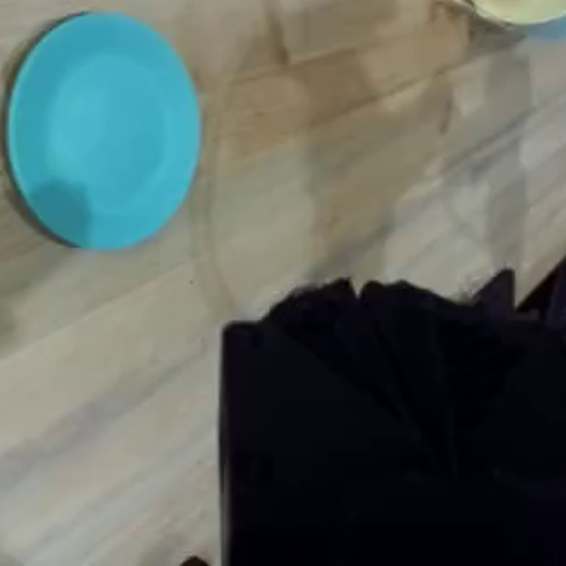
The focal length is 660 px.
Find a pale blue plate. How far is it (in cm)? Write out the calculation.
Position in the image: (105, 105)
Endpoints: (103, 13), (103, 248)
Size in the image = 248 - 13 = 235 px
Real size ≈ 11.3 cm
Distance from the camera = focal length × real size / size in the image = 660 × 11.3 / 235 = 31.7 cm
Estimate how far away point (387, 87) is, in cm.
51.0
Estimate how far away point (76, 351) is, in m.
0.34
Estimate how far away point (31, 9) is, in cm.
29.3
